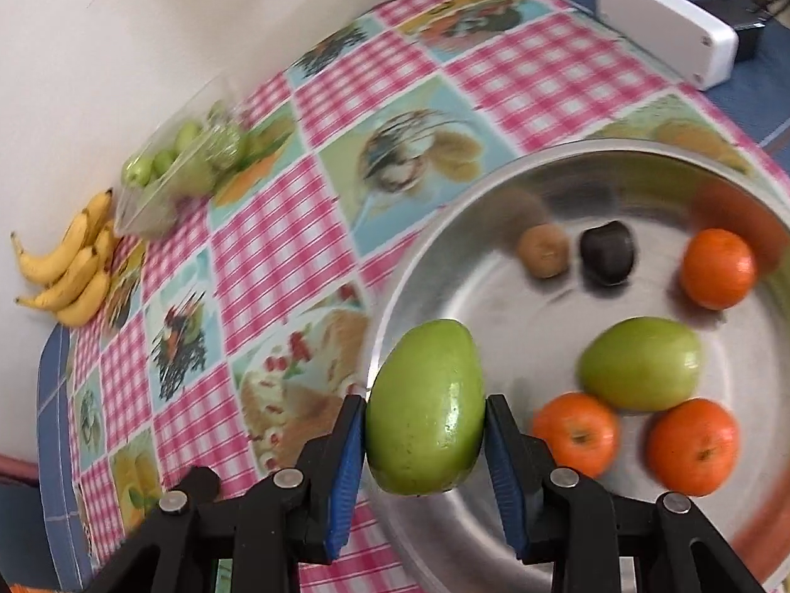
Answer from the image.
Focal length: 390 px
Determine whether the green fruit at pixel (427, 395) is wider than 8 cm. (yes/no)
no
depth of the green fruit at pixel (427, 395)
10.7 cm
